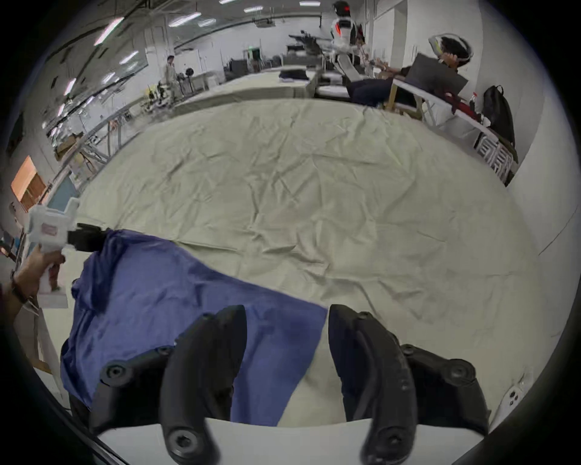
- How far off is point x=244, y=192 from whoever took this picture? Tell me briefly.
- I'd say 26.8 centimeters.
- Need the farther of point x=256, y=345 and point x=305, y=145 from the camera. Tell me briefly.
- Probably point x=305, y=145.
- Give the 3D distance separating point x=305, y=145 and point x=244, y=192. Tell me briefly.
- I get 18.3 centimeters.
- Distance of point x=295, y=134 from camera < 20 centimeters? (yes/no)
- No.
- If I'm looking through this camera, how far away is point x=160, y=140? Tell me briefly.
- About 47.0 centimeters.
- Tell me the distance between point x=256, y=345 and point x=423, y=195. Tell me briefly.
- They're about 35.9 centimeters apart.
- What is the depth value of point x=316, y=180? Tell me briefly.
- The camera is 27.8 centimeters from point x=316, y=180.
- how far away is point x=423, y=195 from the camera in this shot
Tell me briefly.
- It's 25.8 centimeters away.
